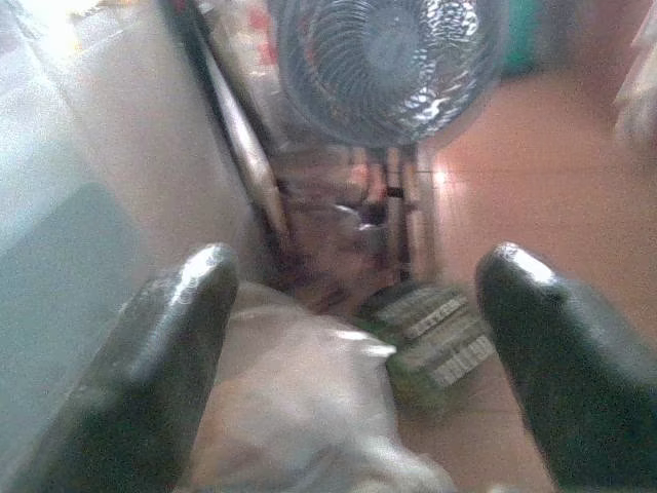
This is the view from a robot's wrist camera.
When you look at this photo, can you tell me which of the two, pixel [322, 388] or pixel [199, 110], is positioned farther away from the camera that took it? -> Pixel [199, 110].
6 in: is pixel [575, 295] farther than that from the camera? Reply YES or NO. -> NO.
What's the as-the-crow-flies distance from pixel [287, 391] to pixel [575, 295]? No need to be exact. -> 15 in.
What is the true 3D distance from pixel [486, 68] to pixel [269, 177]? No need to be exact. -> 24 in.
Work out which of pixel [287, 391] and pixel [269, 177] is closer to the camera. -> Pixel [287, 391].
